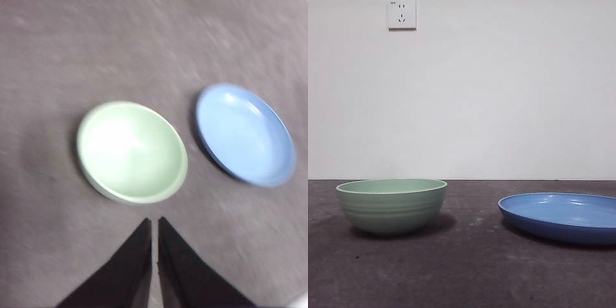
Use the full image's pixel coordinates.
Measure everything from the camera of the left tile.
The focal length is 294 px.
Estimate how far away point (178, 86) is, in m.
0.524
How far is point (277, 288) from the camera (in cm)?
41.0
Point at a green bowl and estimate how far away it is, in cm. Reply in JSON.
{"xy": [132, 151], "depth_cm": 40.0}
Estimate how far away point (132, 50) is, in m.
0.515
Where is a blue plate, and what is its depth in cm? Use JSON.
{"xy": [246, 134], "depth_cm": 53.3}
